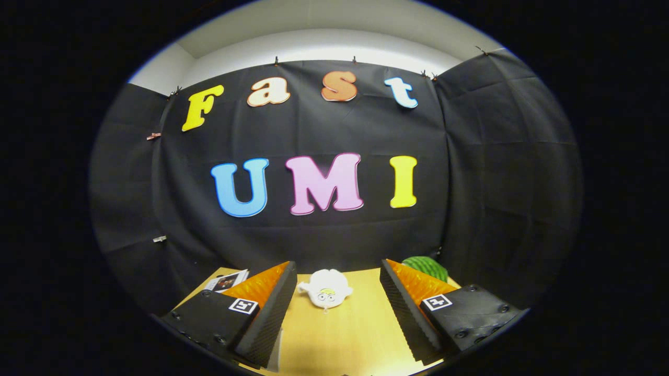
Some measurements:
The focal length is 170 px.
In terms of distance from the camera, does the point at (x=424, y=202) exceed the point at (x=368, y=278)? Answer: Yes
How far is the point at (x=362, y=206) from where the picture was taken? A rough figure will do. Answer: 87cm
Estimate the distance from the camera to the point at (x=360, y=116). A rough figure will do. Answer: 81cm
